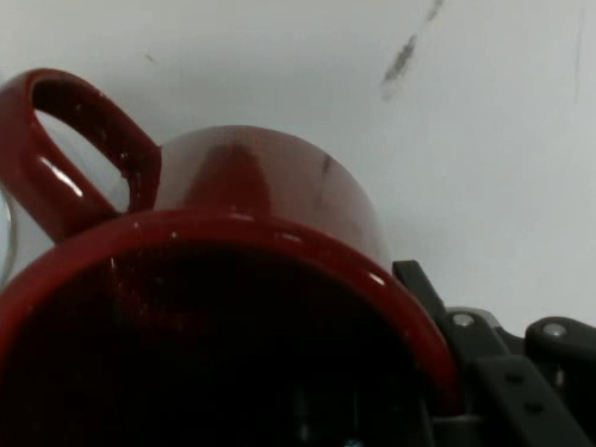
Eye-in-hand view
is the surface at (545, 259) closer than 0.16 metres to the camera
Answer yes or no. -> no
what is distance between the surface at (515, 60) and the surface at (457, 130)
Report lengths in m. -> around 0.037 metres
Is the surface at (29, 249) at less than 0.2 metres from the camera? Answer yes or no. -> no
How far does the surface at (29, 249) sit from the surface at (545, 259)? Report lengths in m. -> around 0.243 metres
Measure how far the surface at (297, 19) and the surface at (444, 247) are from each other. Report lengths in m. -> around 0.121 metres
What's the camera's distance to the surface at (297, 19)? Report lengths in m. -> around 0.320 metres
